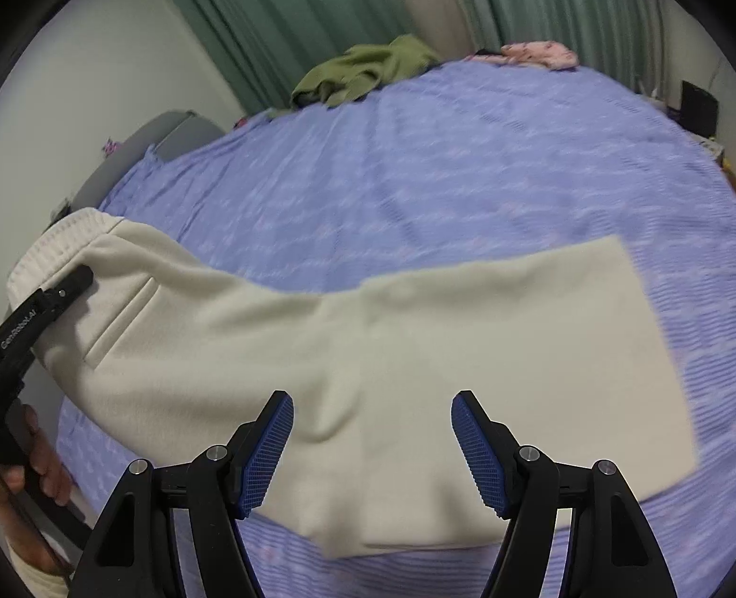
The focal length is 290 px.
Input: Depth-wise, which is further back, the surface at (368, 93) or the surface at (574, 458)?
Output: Probably the surface at (368, 93).
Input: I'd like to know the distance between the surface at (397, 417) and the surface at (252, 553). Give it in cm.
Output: Just about 23.1 cm.
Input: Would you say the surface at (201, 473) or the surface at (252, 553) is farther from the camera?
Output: It's the surface at (252, 553).
